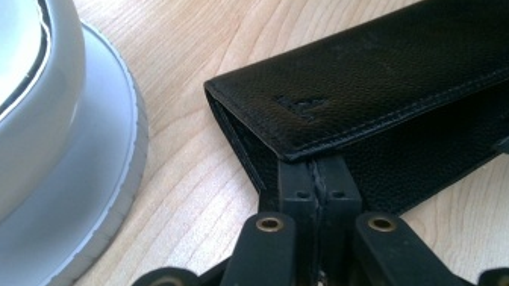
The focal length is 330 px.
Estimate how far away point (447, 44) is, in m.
0.132
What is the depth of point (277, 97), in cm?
11.9
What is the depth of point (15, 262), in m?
0.122
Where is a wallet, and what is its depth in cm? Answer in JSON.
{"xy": [403, 96], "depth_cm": 10.0}
